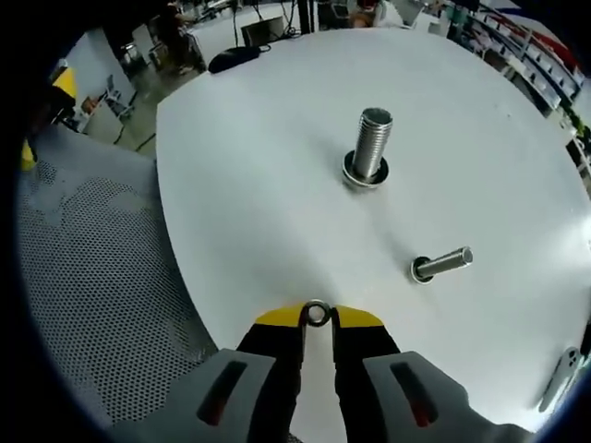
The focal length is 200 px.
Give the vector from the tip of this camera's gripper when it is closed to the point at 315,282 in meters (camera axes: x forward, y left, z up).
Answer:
(0.004, 0.007, 0.013)

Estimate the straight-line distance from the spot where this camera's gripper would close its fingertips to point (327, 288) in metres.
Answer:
0.010

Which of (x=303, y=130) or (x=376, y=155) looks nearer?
(x=376, y=155)

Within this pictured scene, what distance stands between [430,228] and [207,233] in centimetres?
18.7

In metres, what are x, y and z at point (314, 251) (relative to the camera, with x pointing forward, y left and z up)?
(0.140, -0.003, -0.021)

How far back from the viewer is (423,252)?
13.2 centimetres

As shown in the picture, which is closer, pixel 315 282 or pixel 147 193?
pixel 315 282

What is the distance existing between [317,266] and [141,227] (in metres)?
0.200

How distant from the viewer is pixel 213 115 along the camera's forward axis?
21.2 cm

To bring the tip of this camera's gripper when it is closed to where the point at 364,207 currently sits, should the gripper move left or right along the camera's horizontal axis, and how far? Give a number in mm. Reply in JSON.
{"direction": "right", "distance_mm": 31}

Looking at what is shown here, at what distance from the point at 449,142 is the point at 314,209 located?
0.178 metres

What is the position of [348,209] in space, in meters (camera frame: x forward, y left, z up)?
(0.149, -0.030, 0.010)

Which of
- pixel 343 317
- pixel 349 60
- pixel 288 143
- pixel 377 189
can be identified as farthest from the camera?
pixel 349 60

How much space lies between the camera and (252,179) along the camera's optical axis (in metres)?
0.166

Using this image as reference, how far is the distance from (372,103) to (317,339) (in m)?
0.245

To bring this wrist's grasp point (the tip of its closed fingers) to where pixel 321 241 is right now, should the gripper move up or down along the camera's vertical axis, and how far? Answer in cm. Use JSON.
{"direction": "up", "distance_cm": 4.2}

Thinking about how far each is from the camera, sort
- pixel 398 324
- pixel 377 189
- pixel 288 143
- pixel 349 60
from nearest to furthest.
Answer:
pixel 398 324
pixel 377 189
pixel 288 143
pixel 349 60

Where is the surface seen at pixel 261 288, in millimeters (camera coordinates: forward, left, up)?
(133, 35, -48)

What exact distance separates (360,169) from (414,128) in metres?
0.112

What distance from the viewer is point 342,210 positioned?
149 millimetres

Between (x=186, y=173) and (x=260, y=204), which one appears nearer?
(x=260, y=204)

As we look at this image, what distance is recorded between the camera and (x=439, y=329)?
0.109 meters

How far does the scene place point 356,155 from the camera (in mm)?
125

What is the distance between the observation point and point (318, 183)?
0.159 meters

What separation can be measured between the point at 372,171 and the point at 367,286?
8.2cm

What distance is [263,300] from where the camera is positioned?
5.11 inches

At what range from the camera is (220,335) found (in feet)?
0.398
